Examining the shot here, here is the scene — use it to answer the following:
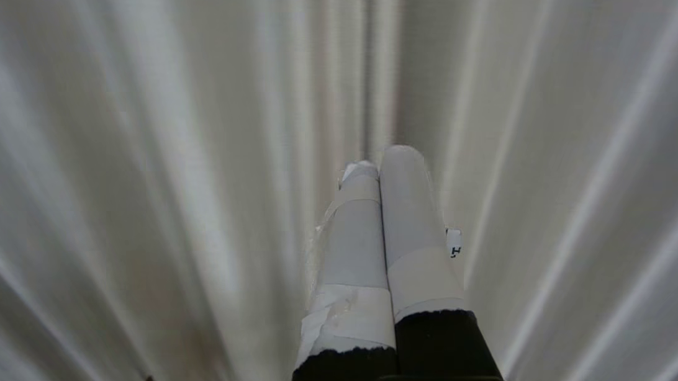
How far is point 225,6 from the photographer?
458 mm

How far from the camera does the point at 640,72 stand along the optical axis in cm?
51.6

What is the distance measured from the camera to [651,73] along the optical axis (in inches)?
20.25

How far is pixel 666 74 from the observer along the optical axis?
1.686 feet

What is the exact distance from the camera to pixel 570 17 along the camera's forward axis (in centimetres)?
48.3

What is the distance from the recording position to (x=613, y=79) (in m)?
0.525
